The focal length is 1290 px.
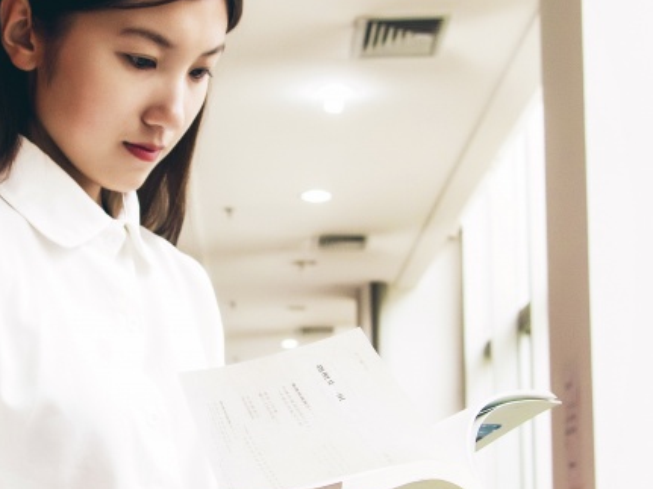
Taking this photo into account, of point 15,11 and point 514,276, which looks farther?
point 514,276

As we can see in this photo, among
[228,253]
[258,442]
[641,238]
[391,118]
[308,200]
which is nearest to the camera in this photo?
[258,442]

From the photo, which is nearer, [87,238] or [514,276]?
[87,238]

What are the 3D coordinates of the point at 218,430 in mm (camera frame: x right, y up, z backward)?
(-85, -148, -1023)

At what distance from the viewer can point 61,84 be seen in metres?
1.10

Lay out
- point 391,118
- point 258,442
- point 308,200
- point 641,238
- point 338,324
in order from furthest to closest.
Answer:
point 338,324
point 308,200
point 391,118
point 641,238
point 258,442

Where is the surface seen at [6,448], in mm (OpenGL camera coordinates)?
(-242, -155, -968)

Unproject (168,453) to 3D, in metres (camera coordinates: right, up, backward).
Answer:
(-0.13, -0.17, -1.06)

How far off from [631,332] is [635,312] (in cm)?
4

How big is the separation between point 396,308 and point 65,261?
8516mm

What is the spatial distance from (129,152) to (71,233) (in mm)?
90

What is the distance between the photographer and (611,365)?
9.13ft

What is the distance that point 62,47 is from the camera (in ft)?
3.61

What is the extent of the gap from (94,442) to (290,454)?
15 centimetres

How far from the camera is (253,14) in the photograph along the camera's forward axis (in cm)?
438

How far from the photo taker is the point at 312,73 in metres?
5.03

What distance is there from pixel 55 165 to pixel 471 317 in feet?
26.7

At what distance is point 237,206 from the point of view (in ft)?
23.3

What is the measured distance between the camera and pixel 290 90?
5204 millimetres

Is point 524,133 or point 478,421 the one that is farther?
point 524,133

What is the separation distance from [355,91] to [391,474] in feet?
14.7

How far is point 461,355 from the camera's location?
30.7ft

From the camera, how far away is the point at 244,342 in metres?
12.4
